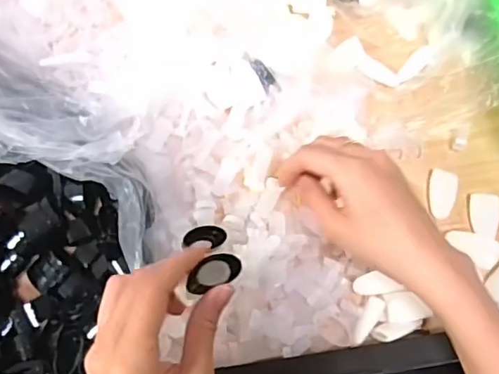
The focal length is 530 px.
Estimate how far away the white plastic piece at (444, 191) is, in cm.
47.0
